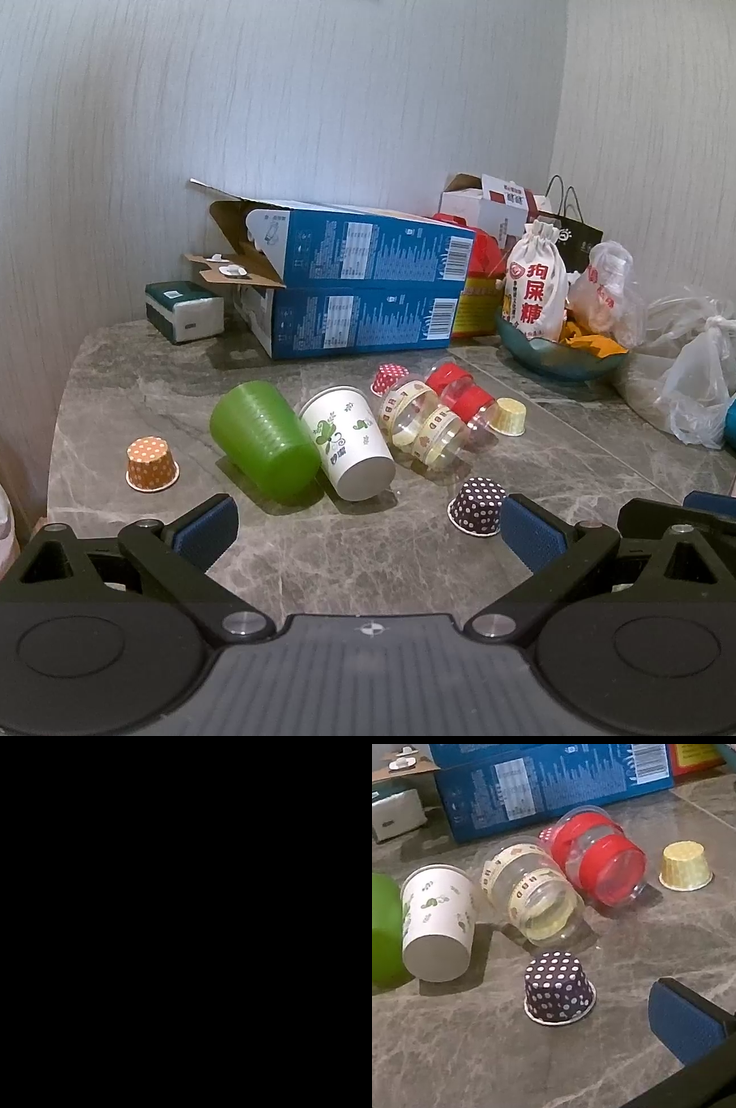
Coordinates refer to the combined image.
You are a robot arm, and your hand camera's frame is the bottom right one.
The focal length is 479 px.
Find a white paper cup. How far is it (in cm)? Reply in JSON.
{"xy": [439, 928], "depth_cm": 34.5}
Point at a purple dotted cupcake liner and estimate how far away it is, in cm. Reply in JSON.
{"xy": [558, 989], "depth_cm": 28.7}
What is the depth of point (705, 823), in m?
0.487
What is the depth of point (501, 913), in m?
0.372
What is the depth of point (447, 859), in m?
0.583
